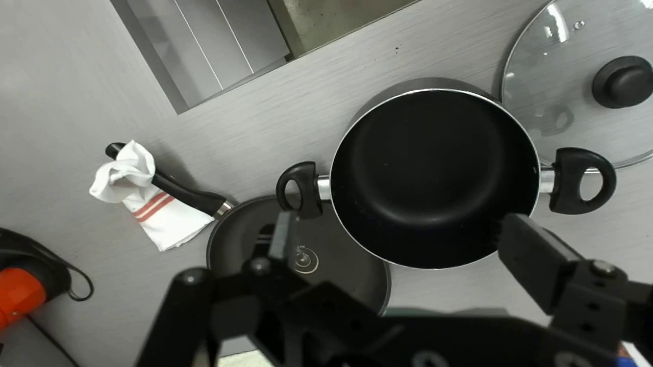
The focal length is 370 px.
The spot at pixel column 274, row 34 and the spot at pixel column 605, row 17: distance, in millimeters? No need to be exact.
417
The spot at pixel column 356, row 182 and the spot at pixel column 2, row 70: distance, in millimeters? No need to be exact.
617
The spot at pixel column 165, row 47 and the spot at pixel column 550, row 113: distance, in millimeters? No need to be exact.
571
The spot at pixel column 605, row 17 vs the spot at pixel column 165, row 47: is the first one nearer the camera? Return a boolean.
True
